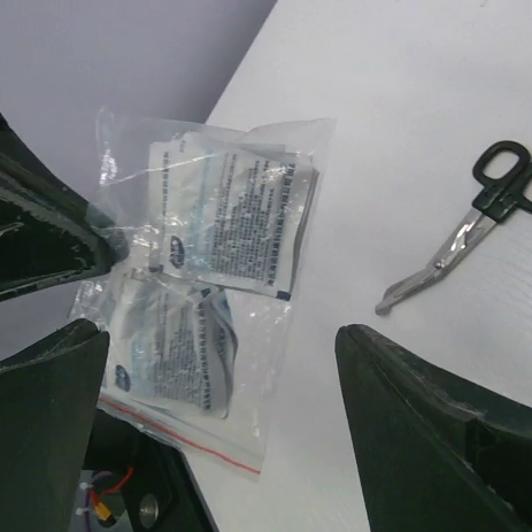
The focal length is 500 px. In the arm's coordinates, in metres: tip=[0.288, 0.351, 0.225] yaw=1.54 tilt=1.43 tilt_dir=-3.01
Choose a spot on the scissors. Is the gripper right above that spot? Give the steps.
Scissors: pixel (501, 198)
Spot straight below the gripper: (509, 426)
Offset right in the picture ≈ 0.032 m
Offset up in the picture ≈ 0.137 m
Picture right, in the arm's axes = (cos(yaw), sin(yaw)) = (cos(1.54), sin(1.54)) = (0.031, 1.000)
Picture up, in the arm's axes = (-sin(yaw), cos(yaw)) = (-1.000, 0.031)
Move = offset right * picture right + offset up * picture up = 0.032 * (0.031, 1.000) + 0.137 * (-1.000, 0.031) = (-0.136, 0.036) m
New position = tip + move = (0.288, 0.351) + (-0.136, 0.036) = (0.152, 0.387) m
Length of the move = sqrt((-0.136)^2 + 0.036^2) = 0.141 m
Lined up (within 0.02 m)? 0.141 >= 0.02, so no
